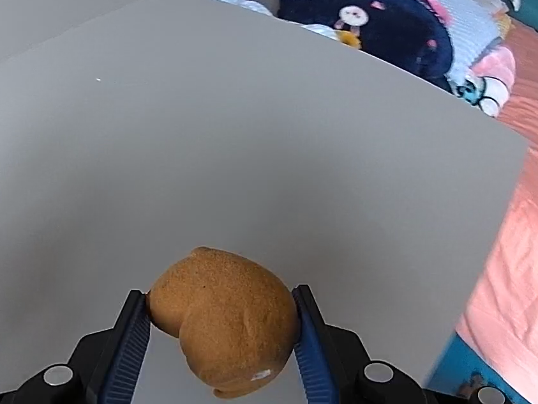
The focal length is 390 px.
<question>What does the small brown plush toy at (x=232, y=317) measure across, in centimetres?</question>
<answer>3.2 centimetres</answer>
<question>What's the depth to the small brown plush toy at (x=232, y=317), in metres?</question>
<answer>0.097 metres</answer>
